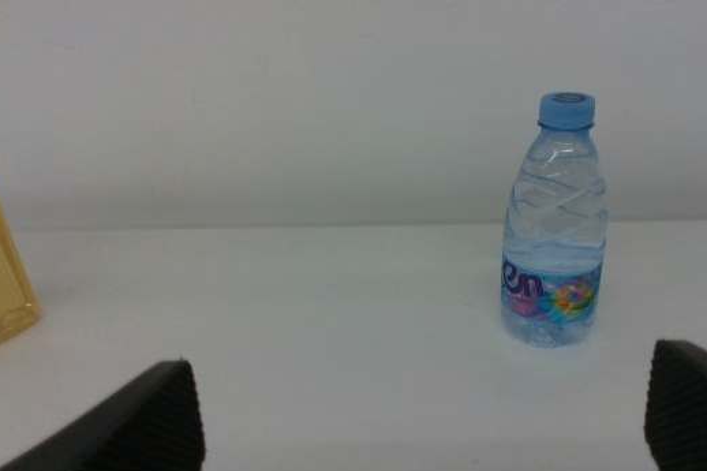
(1) If the image were flipped so that left becomes right, which side of the yellow bottle at (0,299) would the blue cap at (568,107) be on, right or left?
Solution: left
(2) Would pushing the blue cap at (568,107) to the left, as seen from the camera, move it toward the yellow bottle at (0,299)?
Solution: yes
